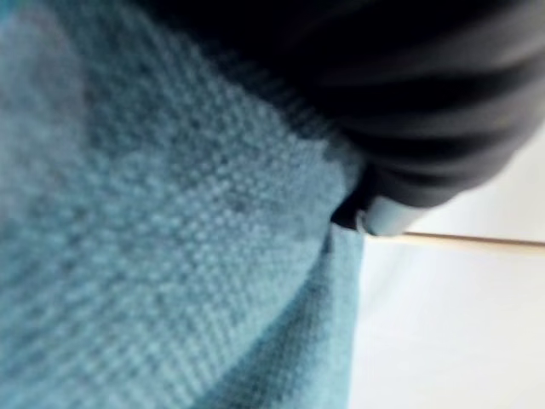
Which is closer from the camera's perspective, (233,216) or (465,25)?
(465,25)

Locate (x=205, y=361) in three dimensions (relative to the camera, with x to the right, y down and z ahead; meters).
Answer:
(-0.016, 0.033, 0.057)

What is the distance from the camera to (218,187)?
5.5 centimetres

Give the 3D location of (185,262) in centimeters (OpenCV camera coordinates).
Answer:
(-1.9, 1.0, 5.2)

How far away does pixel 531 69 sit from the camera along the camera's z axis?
4.1cm

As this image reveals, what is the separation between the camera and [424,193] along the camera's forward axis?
2.55 inches

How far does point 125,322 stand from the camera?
0.214 feet

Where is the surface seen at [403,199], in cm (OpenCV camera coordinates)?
(3.3, -0.3, 7.0)

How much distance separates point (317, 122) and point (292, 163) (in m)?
0.01

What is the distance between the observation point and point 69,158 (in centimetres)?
6.2

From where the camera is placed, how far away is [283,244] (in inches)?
2.74

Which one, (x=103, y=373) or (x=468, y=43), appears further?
(x=103, y=373)

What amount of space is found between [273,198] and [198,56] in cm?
3.3

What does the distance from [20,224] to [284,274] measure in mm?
59

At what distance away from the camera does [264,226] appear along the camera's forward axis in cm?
6.4

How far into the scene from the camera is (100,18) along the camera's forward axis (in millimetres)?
41

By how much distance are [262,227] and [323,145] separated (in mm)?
26

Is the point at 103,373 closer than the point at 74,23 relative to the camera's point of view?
No

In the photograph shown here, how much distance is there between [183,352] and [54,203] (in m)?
0.05

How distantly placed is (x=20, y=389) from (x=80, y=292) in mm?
21

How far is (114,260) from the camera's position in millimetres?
64
